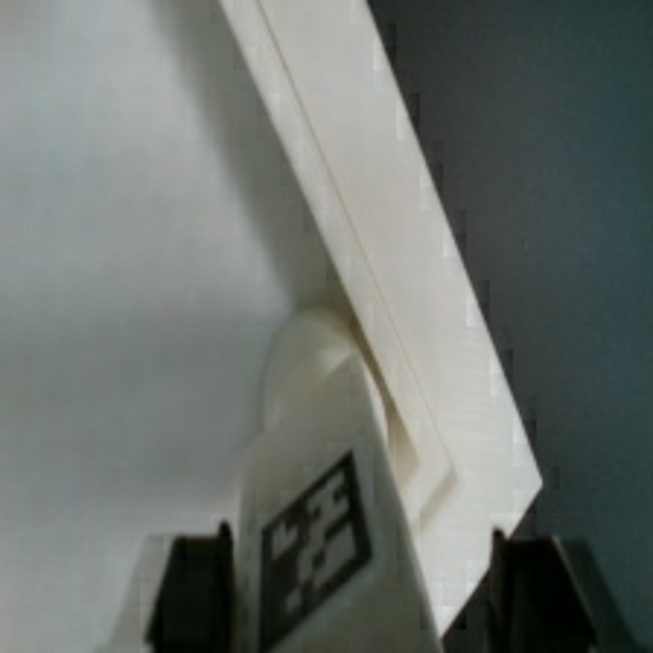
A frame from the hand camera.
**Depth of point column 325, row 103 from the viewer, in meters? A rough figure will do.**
~0.11 m.

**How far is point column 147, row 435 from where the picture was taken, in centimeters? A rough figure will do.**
~14 cm.

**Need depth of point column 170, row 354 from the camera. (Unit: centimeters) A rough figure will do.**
~14 cm.

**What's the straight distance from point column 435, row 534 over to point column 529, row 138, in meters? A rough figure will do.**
~0.08 m.

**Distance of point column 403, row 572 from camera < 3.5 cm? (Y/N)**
N.

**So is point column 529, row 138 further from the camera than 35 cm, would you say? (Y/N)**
N.

